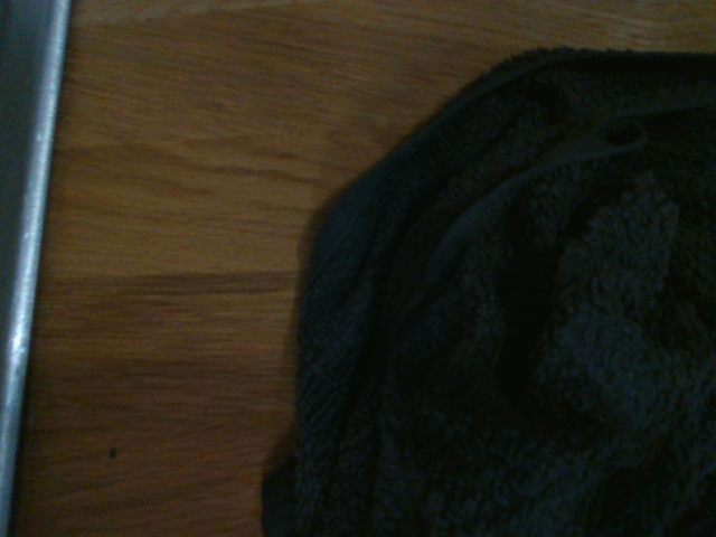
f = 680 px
The depth of the surface at column 243, row 425 is 23.6 cm.
In camera coordinates, the surface at column 68, row 85 has a depth of 26.9 cm.
Measured from the camera, the surface at column 76, row 144 is 26.5 cm away.
The distance between the lens and the surface at column 200, row 56 is 26.5 cm.
The distance separating the surface at column 76, row 144 and the surface at column 298, row 104 is roughly 8.8 cm.
The depth of the surface at column 298, row 104 is 25.5 cm.
In this image, the depth of the surface at column 460, row 58 is roughly 24.7 cm.
Seen from the camera, the surface at column 220, row 209 lies at a depth of 25.2 cm.
